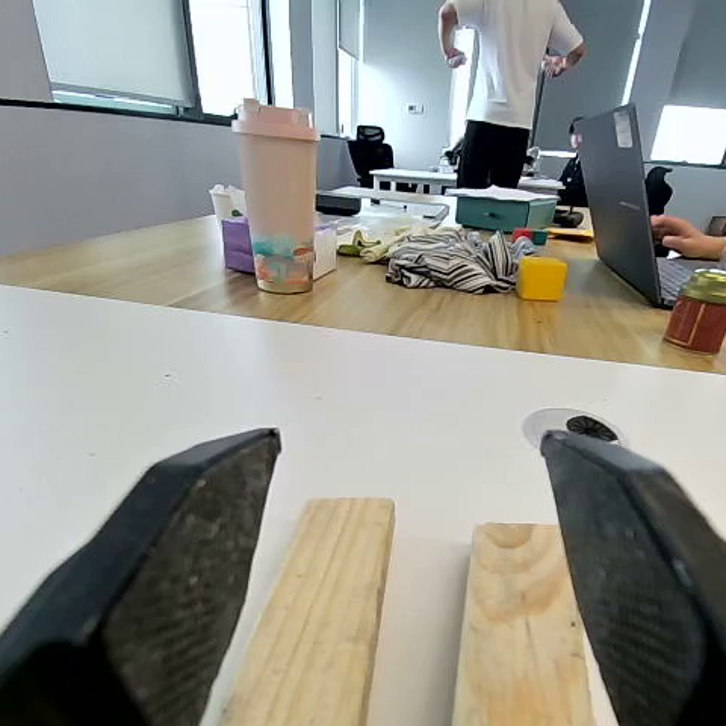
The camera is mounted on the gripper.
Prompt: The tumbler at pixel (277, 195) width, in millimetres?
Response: 75mm

